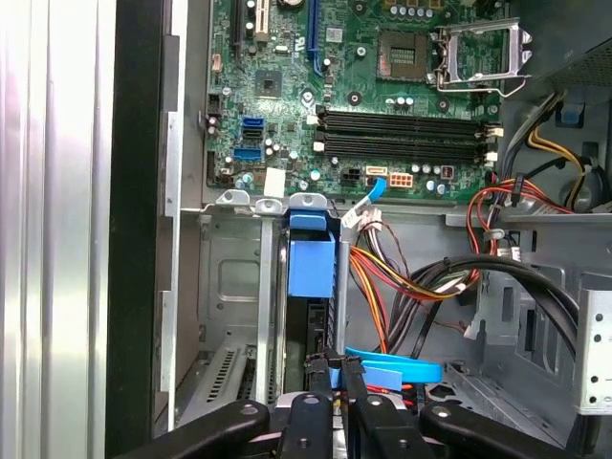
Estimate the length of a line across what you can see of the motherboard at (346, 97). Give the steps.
Real span ≈ 24.4 cm
Endpoints: (208, 94), (499, 102)
Span in pixels = √((499 - 208)² + (102 - 94)²) = 291 px
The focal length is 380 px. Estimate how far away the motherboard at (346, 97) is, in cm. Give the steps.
Distance from the camera = focal length × real span / span in pixels = 380 × 24.4 / 291 = 31.9 cm
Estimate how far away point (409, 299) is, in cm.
28.1
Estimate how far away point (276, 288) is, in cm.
18.2
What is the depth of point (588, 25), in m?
0.239
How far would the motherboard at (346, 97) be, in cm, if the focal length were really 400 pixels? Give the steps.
Distance from the camera = focal length × real span / span in pixels = 400 × 24.4 / 291 = 33.5 cm
